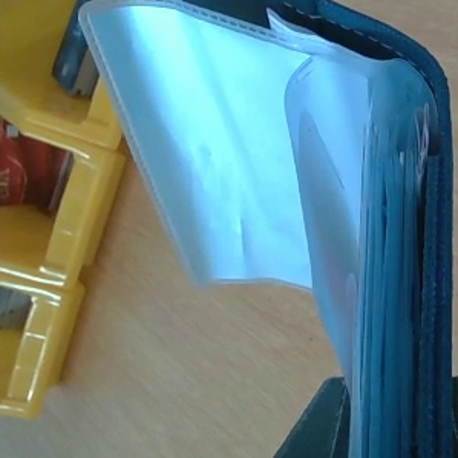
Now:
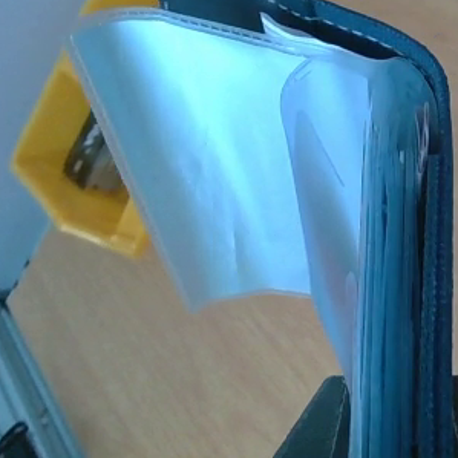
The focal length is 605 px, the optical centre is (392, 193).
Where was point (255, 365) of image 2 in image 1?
out of view
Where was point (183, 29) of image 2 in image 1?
moved
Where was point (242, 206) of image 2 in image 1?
moved
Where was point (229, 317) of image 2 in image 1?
out of view
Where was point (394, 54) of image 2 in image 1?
on the gripper
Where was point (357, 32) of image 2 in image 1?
on the gripper
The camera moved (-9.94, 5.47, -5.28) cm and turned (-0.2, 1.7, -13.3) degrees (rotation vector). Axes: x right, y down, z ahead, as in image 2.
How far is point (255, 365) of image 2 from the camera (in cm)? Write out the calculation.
Match in image 1: out of view, so can't triangulate
Depth ≈ 45.9 cm
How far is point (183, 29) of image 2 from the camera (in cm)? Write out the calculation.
Match in image 1: it moved, so can't triangulate
Depth ≈ 11.6 cm
